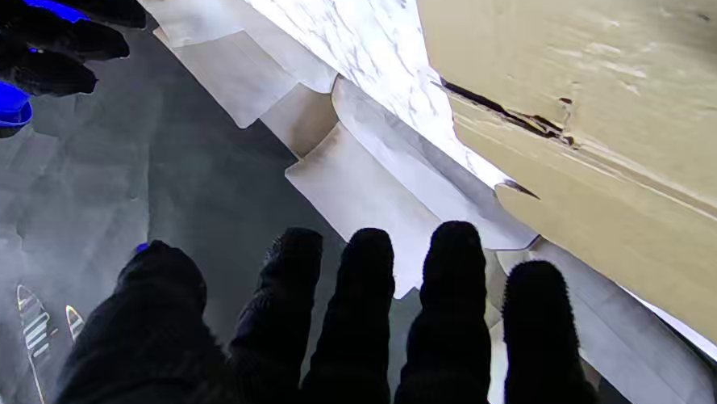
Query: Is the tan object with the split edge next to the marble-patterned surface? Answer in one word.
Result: Yes
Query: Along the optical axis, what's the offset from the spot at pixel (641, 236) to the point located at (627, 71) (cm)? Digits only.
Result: -11.6
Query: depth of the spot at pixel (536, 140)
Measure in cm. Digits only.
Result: 32.8
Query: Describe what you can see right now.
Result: Black-covered fingers reach over a dark grey surface beside overlapping pale flaps, a white marble-patterned surface and a tan object with a damaged edge.
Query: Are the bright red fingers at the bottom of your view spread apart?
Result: They're spread apart, but black, not red.
